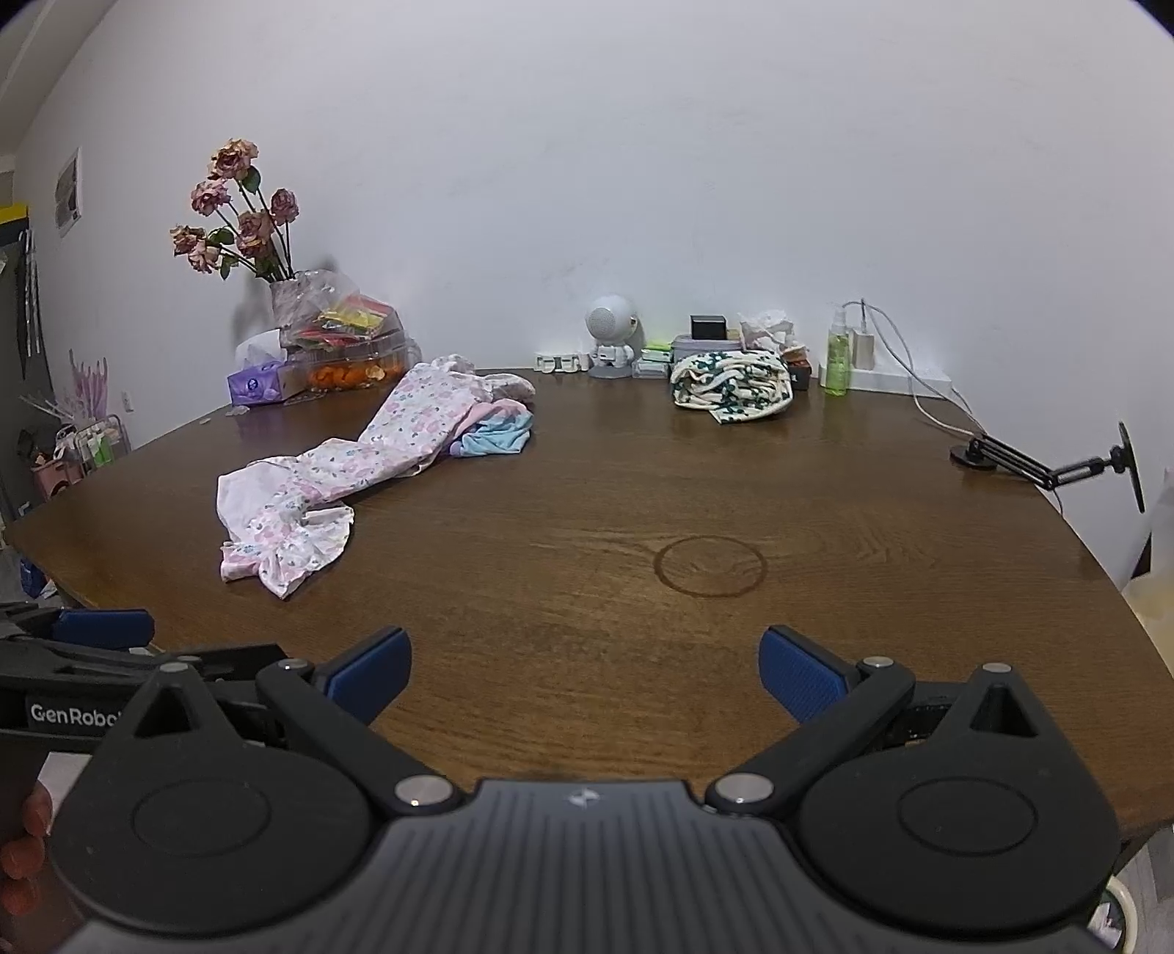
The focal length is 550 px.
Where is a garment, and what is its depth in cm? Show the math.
Position in the image: (735, 385)
Opposite edges: (671, 390), (790, 383)
Size in pixels = √((790 - 671)² + (390 - 383)²) = 119 px
True size ≈ 15.2 cm
Depth = focal length × true size / size in pixels = 550 × 15.2 / 119 = 70.3 cm
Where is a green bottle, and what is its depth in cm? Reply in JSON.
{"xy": [837, 362], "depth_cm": 72.6}
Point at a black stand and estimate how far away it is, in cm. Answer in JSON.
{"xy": [984, 452], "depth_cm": 47.7}
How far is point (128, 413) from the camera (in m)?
1.640
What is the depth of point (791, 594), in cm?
33.0
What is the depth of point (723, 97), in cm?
67.8
